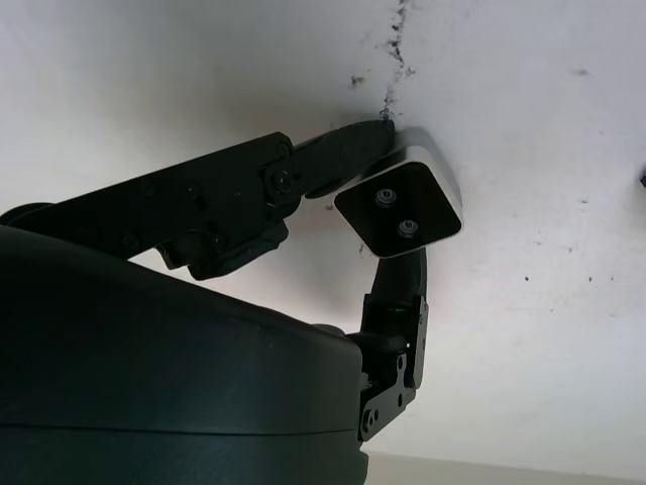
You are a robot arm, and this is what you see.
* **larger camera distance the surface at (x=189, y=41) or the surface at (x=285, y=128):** The surface at (x=285, y=128).
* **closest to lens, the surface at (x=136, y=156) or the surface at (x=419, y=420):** The surface at (x=136, y=156).
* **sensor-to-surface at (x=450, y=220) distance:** 149 mm.
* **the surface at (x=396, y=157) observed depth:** 135 mm.
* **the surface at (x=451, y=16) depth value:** 124 mm.
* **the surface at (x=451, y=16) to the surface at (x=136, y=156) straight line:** 145 mm.
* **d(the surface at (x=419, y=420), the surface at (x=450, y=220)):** 364 mm.
